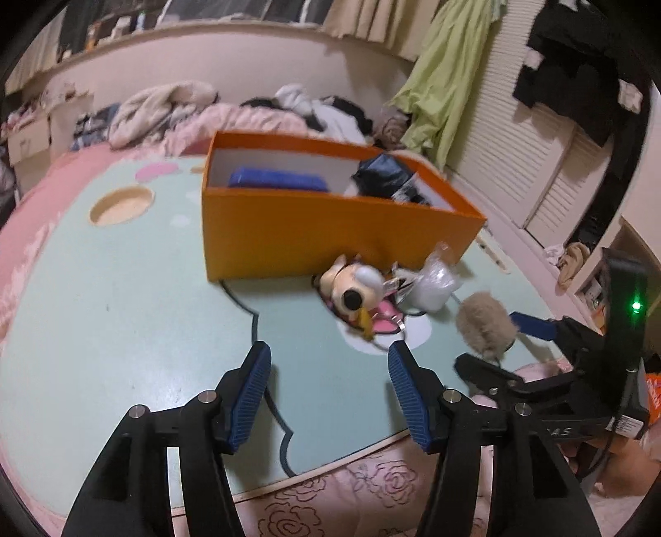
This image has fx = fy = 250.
If you measured straight from the mint table at pixel x=124, y=310 to the orange box at pixel x=331, y=231 with a ruler, what would you get? -> 14.5 cm
Please compare the surface at x=200, y=384 and the cream toy keychain at pixel x=355, y=290 and say which is nearer to the camera. -> the surface at x=200, y=384
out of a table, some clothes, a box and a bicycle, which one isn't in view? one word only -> bicycle
From the camera, how far is the point at pixel x=388, y=177? -> 19.9 cm
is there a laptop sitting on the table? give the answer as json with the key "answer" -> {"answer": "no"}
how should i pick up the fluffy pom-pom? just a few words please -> gently, with a light squeeze
Need depth of the surface at x=244, y=87 from the camera. -> 95.4 cm
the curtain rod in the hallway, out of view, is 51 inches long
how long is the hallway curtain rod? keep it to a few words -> 51 inches
